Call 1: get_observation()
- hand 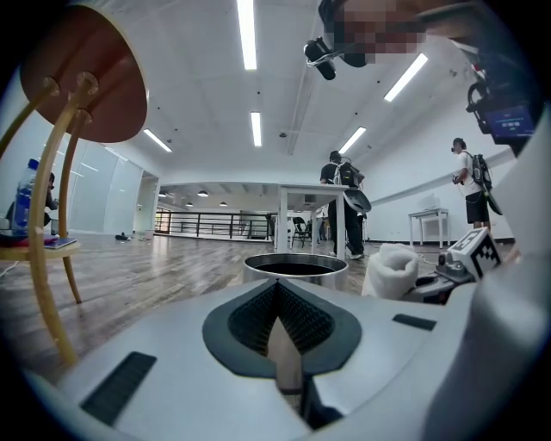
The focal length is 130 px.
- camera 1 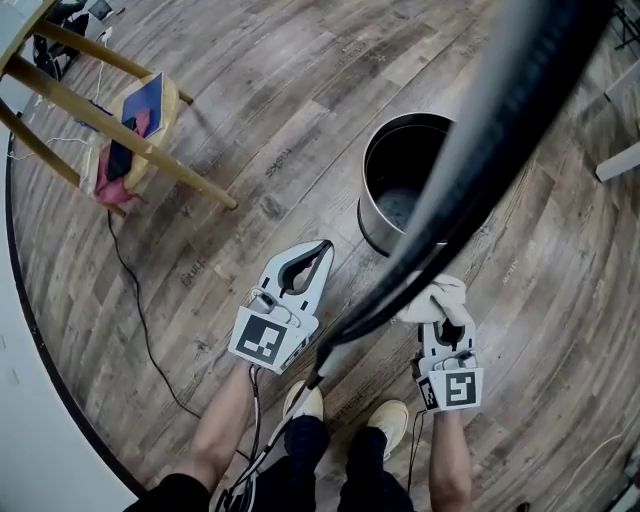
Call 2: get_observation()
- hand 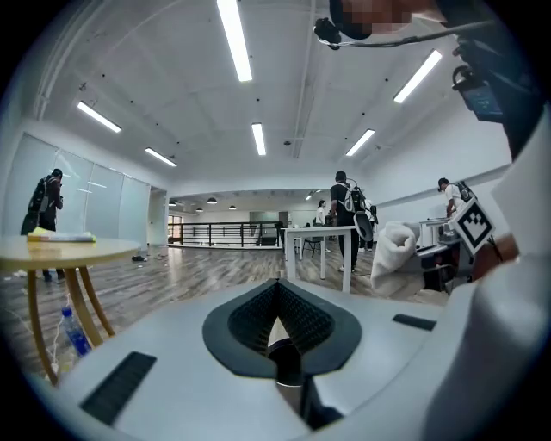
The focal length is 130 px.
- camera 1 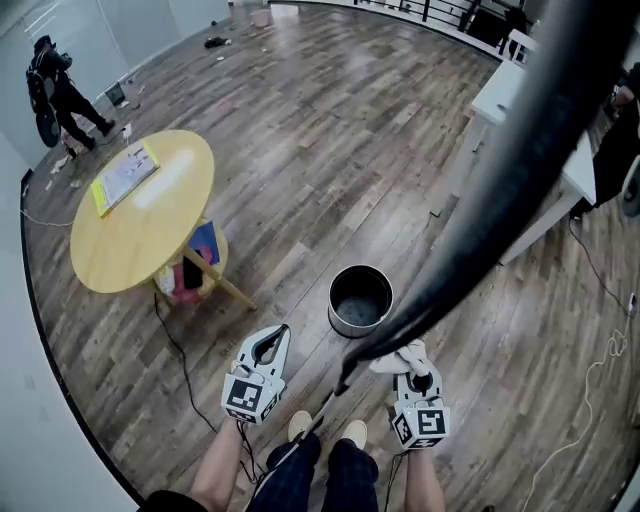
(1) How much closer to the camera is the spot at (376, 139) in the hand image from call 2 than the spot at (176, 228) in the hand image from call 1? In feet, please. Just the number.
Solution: 4.7
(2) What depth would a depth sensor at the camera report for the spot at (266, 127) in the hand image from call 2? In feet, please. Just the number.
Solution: 10.9
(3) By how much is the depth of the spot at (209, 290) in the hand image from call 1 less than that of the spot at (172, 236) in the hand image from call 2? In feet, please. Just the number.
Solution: 13.8
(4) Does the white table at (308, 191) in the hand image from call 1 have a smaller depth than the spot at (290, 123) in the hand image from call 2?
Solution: Yep
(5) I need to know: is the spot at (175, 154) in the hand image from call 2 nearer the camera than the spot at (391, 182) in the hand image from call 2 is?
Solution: Nope
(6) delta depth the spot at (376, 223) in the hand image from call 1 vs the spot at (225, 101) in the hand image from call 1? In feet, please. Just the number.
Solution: 4.5
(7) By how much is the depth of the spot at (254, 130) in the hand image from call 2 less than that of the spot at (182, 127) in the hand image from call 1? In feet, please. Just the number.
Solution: 2.7
